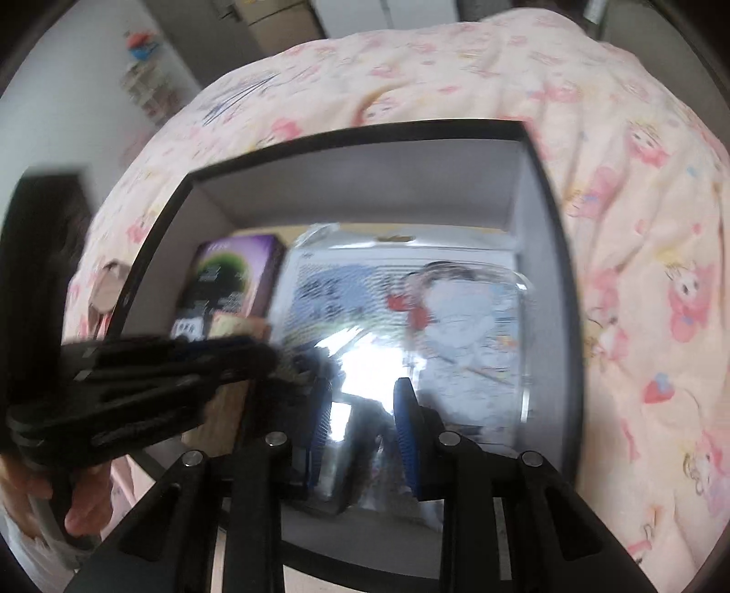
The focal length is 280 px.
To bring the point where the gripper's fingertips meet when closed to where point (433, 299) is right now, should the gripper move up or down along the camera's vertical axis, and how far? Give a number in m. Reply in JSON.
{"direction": "up", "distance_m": 0.044}

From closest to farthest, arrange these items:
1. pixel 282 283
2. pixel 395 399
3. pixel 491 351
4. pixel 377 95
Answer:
pixel 395 399 → pixel 491 351 → pixel 282 283 → pixel 377 95

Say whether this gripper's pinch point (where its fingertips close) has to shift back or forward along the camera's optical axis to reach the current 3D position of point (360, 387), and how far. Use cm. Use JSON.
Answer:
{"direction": "forward", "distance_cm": 2.9}

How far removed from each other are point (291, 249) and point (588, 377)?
9.23 inches

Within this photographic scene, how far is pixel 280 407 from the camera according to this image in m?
0.163

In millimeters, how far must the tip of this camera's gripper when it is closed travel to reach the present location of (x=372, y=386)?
29

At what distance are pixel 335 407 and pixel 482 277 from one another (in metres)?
0.117

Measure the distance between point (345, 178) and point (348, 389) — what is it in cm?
15.5

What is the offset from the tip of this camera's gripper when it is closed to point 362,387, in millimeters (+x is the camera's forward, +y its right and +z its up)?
(29, -1, -7)

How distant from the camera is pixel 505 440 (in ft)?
0.382

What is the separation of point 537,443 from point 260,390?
163 mm

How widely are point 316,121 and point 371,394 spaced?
0.321 metres

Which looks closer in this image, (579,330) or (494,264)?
(579,330)

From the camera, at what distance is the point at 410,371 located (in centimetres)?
15.2

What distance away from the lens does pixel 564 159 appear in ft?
0.680

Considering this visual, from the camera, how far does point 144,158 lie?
664mm

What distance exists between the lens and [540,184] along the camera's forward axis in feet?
0.383

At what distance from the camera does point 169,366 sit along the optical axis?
9.3 centimetres

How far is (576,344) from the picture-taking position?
8.0 cm

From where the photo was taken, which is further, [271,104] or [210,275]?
[271,104]

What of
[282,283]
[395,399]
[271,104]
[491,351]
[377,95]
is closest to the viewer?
[395,399]

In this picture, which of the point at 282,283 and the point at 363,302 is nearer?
the point at 363,302

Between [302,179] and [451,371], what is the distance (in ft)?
0.598

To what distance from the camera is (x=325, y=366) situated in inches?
6.70

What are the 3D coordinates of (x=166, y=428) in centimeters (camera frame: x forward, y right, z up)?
(6.7, -6.2, -3.7)

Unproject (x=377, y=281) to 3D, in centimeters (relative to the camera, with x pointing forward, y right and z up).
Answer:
(18.3, 1.0, 2.0)

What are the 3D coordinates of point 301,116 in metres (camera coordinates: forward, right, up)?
(0.296, -0.079, 0.253)
